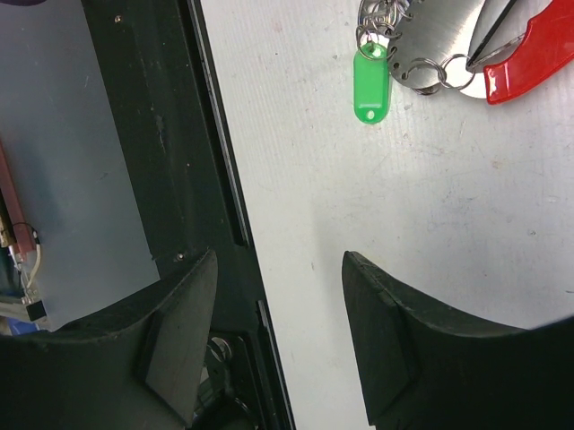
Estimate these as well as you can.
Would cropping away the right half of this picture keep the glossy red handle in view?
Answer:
no
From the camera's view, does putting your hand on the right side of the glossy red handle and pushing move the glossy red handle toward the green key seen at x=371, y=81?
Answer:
yes
